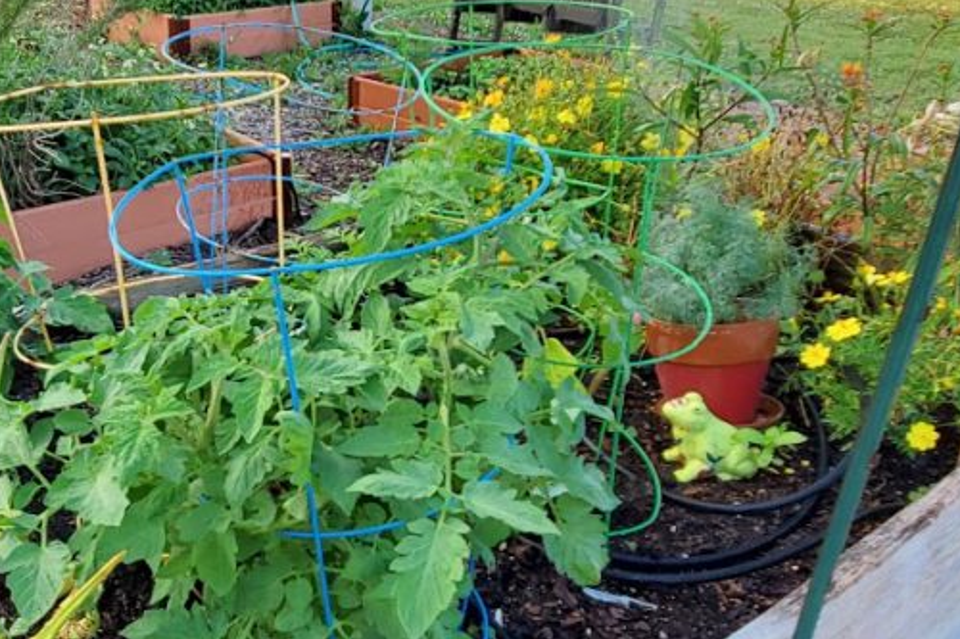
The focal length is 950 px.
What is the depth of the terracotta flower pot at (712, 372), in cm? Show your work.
Edge pixels: (644, 340), (778, 340)
Real size ≈ 33.7 cm
Size in pixels = 778 - 644 = 134 px
Distance = focal length * real size / size in pixels = 950 * 33.7 / 134 = 238.9 cm
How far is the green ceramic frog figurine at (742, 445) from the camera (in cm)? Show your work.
Edge pixels: (666, 447), (806, 440)
Real size ≈ 33.7 cm
Size in pixels = sqrt((806 - 666)^2 + (447 - 440)^2) = 140 px
Distance = focal length * real size / size in pixels = 950 * 33.7 / 140 = 228.7 cm
